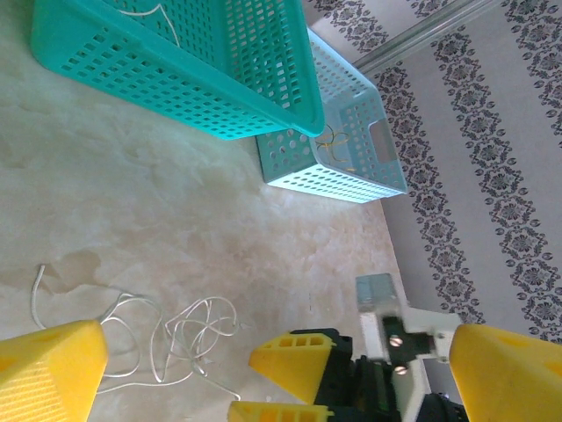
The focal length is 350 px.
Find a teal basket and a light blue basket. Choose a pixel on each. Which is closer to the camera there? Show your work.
Teal basket: pixel (221, 46), depth ≈ 41.9 cm
Light blue basket: pixel (360, 167), depth ≈ 62.7 cm
Comparison: 41.9 < 62.7
Answer: teal basket
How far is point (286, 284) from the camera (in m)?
0.40
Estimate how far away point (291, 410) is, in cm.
19.9
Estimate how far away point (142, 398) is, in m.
0.24
